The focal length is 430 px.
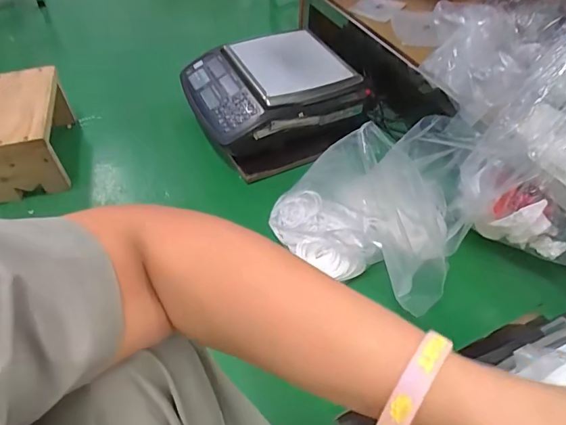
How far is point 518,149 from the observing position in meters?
0.667

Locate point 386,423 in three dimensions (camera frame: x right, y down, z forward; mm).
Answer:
(47, 97, 197)

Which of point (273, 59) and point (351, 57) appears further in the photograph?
point (351, 57)

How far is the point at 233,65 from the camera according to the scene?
39.99 inches

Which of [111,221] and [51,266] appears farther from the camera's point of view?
[111,221]

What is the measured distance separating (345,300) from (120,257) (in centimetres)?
12.8

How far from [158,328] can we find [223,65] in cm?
91.2

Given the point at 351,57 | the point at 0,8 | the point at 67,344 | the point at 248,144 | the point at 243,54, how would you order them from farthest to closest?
the point at 0,8 > the point at 351,57 > the point at 243,54 > the point at 248,144 > the point at 67,344

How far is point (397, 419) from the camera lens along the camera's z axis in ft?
0.637

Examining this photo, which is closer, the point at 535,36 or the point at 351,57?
the point at 535,36

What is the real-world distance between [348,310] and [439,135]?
510 mm

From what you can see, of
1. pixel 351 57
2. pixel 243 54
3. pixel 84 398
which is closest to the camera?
pixel 84 398

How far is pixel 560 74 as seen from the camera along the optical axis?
0.665m

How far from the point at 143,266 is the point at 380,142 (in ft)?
1.398

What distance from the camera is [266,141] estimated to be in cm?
95.6

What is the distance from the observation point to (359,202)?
0.775 metres

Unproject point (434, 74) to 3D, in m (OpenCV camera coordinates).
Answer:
(0.302, -0.276, 0.862)

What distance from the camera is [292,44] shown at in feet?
3.389

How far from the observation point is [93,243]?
234 millimetres

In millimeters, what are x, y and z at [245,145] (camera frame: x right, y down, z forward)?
(-85, -150, 945)

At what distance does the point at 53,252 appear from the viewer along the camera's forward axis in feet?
0.695

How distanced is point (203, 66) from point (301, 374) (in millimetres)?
1004
